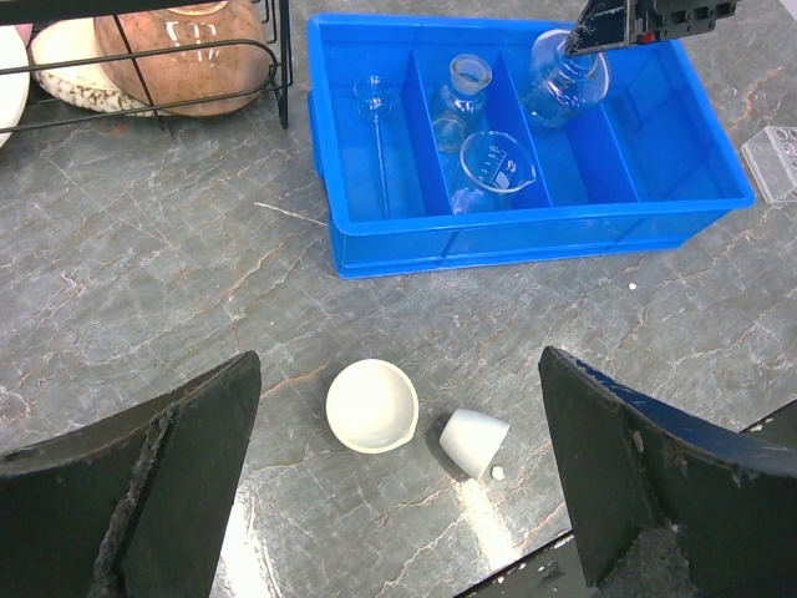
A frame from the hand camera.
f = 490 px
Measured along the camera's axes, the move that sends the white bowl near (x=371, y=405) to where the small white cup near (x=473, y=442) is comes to 0.071 m to the right, 0.021 m down and 0.020 m back.
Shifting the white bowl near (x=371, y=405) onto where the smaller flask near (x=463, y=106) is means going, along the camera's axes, 0.073 m to the right, 0.238 m up and 0.057 m forward.
